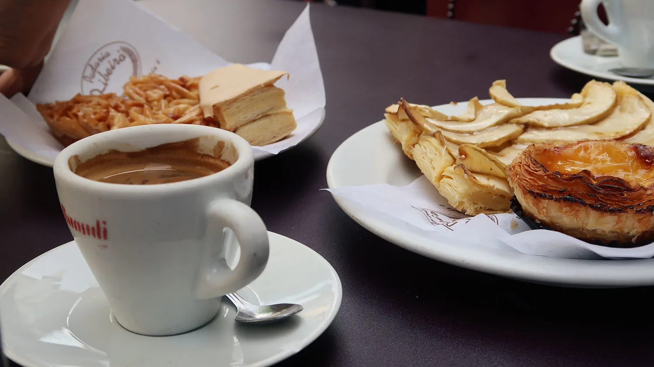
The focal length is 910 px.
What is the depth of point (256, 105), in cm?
49.5
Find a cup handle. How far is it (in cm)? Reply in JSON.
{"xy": [247, 242], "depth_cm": 29.4}
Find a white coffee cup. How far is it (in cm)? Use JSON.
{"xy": [164, 230], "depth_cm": 30.1}
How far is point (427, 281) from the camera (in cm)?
36.5
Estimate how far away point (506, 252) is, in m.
0.349
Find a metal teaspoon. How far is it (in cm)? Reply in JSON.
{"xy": [261, 310], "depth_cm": 32.1}
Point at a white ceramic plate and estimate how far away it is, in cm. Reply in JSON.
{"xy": [48, 161], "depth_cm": 45.1}
